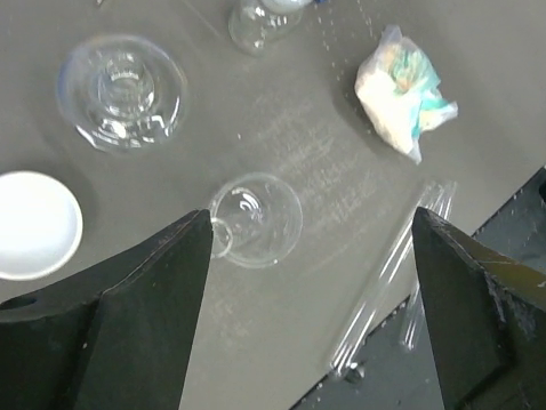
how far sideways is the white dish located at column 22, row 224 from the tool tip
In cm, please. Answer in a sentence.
The lateral offset of the white dish located at column 22, row 224 from the gripper fingertips is 18.0 cm to the left.

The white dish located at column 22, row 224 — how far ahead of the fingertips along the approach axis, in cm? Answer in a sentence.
The along-axis distance from the fingertips to the white dish located at column 22, row 224 works out to 6.5 cm.

